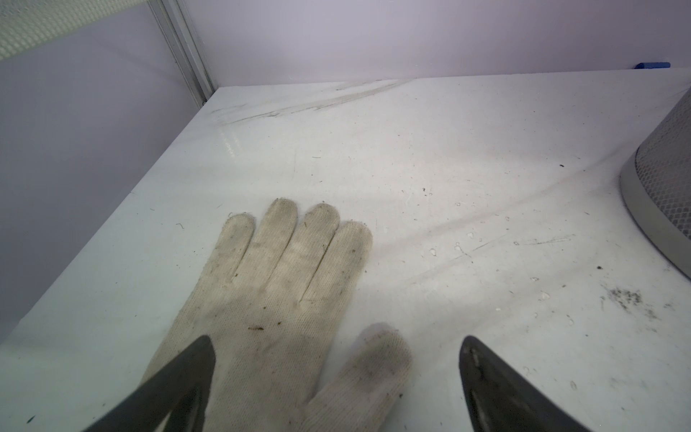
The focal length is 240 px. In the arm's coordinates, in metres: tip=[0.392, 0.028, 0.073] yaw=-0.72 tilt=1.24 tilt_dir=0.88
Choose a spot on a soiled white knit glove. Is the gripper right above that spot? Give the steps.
Soiled white knit glove: pixel (267, 302)
Going straight down, the gripper lands at: (346, 382)
Gap right in the picture ≈ -0.050 m
Gap up in the picture ≈ 0.044 m
Picture right, in the arm's axes = (cos(yaw), sin(yaw)) = (cos(-0.72), sin(-0.72)) = (0.752, -0.659)
Picture up, in the arm's axes = (-sin(yaw), cos(yaw)) = (0.659, 0.752)
Move = gap right × picture right + gap up × picture up = -0.050 × (0.752, -0.659) + 0.044 × (0.659, 0.752) = (-0.009, 0.066) m
New position = tip + move = (0.392, 0.028) + (-0.009, 0.066) = (0.383, 0.094) m
Distance to move = √((-0.009)² + 0.066²) = 0.067 m
Lined up (within 0.02 m)? 0.067 ≥ 0.02, so no
